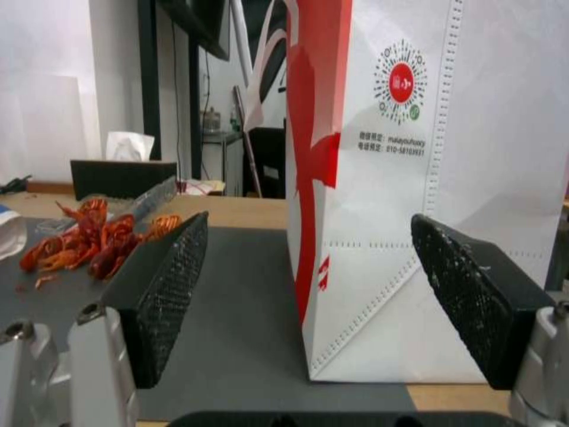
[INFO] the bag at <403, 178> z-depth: 23.0 centimeters
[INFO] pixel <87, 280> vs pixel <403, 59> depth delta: 18.2 centimeters
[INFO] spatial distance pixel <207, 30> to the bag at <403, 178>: 113.6 centimeters
